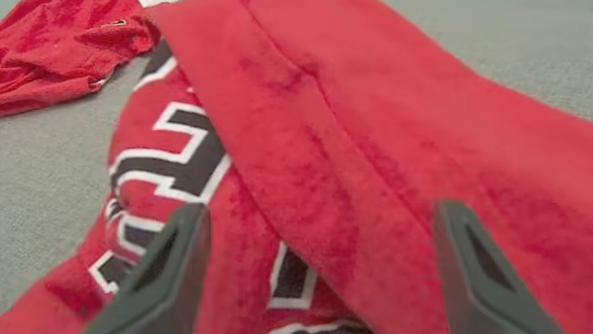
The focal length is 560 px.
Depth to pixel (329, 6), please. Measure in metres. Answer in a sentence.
Looking through the camera, pixel (329, 6) is about 0.163 metres away.
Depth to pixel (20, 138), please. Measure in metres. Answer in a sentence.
Looking through the camera, pixel (20, 138) is about 0.384 metres away.
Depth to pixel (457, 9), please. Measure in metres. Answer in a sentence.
Looking through the camera, pixel (457, 9) is about 0.399 metres away.
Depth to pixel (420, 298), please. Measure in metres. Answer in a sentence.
Looking through the camera, pixel (420, 298) is about 0.119 metres away.
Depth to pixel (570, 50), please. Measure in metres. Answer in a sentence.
Looking through the camera, pixel (570, 50) is about 0.310 metres away.
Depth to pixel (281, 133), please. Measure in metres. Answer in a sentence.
Looking through the camera, pixel (281, 133) is about 0.135 metres away.
